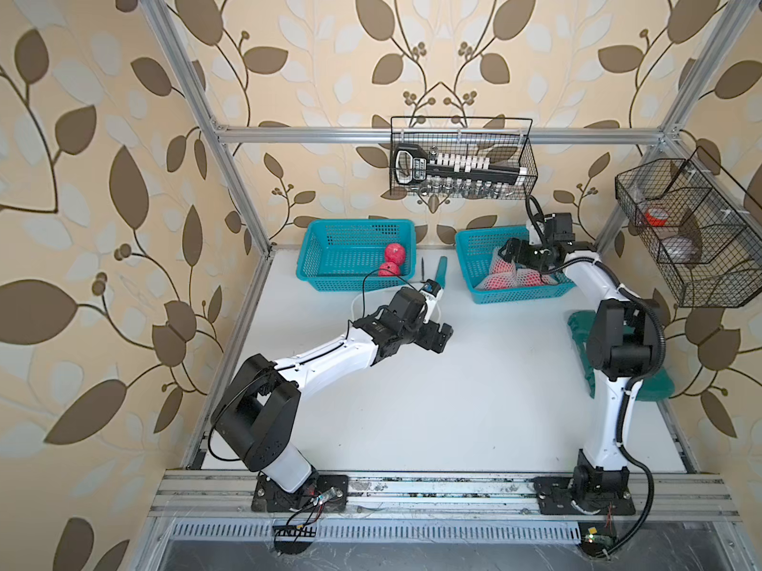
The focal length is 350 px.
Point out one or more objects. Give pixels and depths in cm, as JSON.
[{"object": "back black wire basket", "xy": [450, 158], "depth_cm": 82.9}, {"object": "black white tool set", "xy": [413, 164], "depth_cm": 85.1}, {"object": "aluminium base rail", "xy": [694, 495], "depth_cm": 76.4}, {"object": "red tape roll", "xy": [656, 217], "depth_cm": 82.1}, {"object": "side black wire basket", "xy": [712, 247], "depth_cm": 75.0}]
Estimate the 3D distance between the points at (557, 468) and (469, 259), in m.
0.654
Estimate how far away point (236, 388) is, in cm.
47.0
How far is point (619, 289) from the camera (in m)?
0.610
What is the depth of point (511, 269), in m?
1.075
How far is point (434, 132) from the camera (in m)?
0.920
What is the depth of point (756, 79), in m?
0.706
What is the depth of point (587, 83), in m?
0.852
